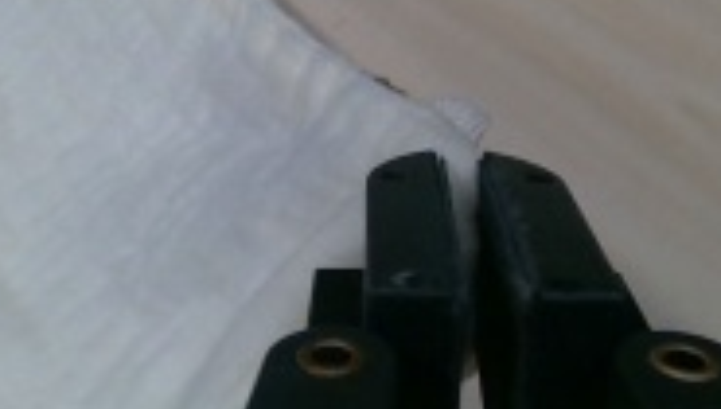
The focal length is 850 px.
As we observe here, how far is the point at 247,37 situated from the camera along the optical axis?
20.3 centimetres

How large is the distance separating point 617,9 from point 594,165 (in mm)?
49

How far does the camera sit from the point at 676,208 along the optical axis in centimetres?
19.0

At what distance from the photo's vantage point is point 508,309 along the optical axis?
0.261 ft

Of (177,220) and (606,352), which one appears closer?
(606,352)

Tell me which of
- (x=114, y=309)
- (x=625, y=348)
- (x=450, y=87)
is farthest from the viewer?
(x=450, y=87)

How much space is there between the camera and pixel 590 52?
0.693ft

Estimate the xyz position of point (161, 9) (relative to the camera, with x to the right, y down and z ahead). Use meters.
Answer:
(-0.051, -0.050, 0.214)

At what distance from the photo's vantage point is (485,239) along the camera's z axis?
0.309 ft

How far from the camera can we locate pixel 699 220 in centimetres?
18.8

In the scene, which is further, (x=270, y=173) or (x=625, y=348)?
(x=270, y=173)

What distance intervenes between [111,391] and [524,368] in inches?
4.86

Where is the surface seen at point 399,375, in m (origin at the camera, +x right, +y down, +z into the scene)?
(0.004, 0.015, 0.077)

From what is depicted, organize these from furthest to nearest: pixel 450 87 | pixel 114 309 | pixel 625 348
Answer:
pixel 450 87 > pixel 114 309 > pixel 625 348

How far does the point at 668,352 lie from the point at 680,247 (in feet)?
0.40

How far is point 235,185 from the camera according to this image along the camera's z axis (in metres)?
0.19

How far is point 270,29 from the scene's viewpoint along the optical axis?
20.2 centimetres

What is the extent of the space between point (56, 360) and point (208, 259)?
0.125 feet

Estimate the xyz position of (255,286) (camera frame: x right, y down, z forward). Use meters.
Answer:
(-0.022, 0.017, 0.182)

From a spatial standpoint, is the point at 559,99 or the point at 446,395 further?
the point at 559,99

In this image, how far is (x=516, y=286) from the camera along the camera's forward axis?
0.258 ft

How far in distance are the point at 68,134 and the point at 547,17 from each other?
4.94 inches

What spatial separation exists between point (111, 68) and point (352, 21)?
0.06 m
